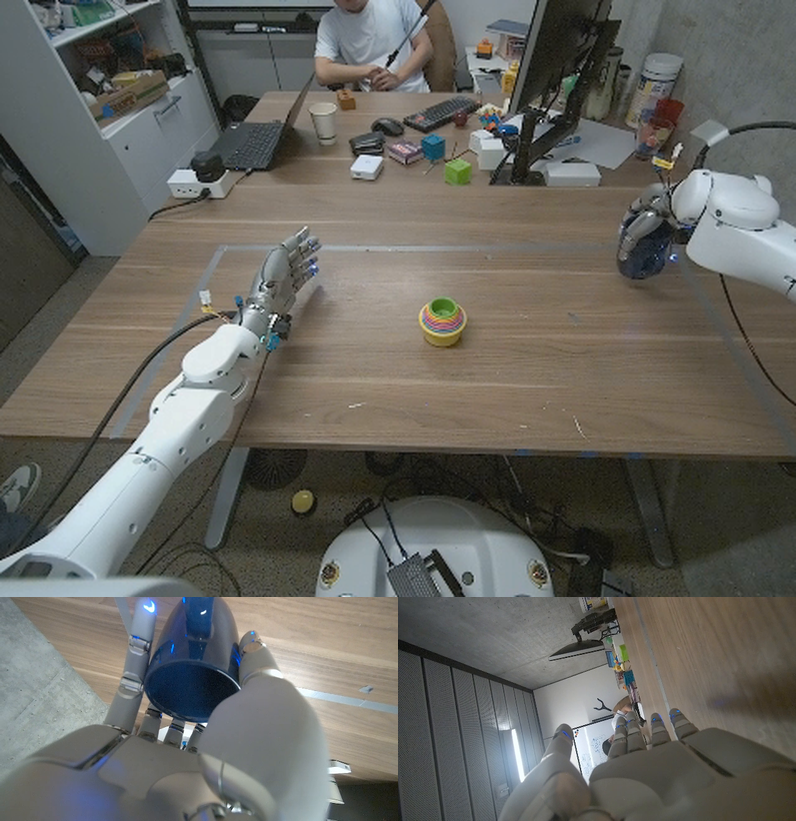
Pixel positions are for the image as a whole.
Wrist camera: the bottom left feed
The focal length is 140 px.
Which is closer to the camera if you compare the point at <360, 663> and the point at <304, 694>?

the point at <360, 663>

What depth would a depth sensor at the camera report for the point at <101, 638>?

0.277 metres

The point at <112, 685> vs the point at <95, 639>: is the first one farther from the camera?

yes

